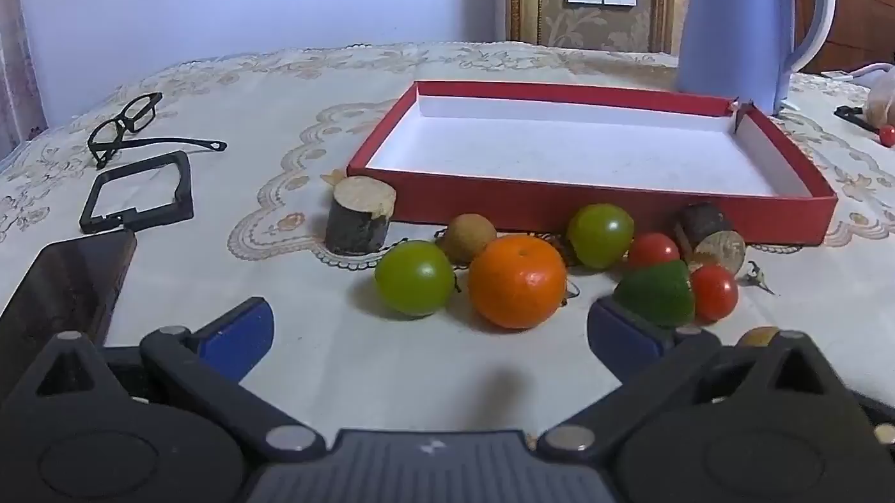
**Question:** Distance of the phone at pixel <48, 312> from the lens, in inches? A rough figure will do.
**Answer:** 7 inches

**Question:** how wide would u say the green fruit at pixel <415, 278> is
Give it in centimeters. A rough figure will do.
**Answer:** 3 centimeters

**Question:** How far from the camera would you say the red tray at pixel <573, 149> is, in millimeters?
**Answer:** 368 millimeters

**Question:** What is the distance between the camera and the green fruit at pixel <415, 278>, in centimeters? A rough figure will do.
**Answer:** 20 centimeters

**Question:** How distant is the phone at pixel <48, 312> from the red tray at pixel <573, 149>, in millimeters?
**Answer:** 379 millimeters

